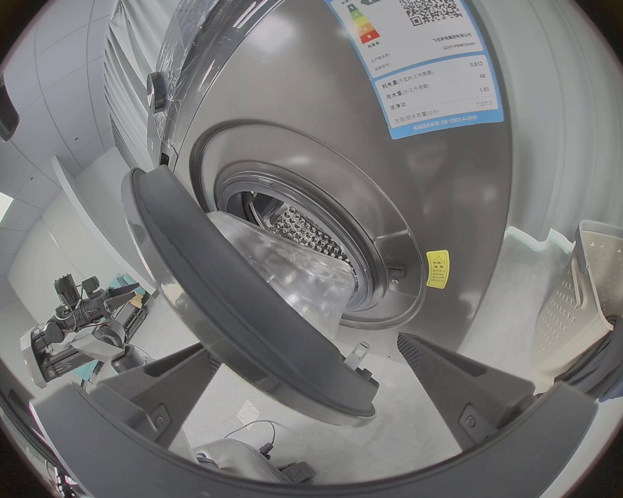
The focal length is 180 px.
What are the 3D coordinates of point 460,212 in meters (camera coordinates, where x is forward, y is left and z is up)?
(0.096, -0.099, 0.024)

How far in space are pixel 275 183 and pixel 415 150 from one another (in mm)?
138

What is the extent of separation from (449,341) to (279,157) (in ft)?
1.113

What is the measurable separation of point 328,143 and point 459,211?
3.96 inches

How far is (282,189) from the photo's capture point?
0.594ft

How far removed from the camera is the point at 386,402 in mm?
390

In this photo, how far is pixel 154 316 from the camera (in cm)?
154.7

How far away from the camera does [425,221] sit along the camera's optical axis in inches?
4.60

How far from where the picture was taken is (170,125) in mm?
178

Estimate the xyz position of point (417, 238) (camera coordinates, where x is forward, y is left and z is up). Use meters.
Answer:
(0.132, -0.086, 0.008)

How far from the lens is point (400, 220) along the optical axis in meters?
0.130

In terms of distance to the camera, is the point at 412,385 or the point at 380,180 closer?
the point at 380,180

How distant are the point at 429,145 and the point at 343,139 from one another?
54mm

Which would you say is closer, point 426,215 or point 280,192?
point 426,215

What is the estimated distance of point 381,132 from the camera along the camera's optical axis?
0.295 ft

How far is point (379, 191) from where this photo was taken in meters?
0.123

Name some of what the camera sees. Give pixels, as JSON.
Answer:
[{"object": "clothes", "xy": [600, 366]}, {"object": "perforated drum", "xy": [304, 232]}]

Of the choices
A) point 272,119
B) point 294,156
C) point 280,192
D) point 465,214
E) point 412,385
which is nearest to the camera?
point 465,214
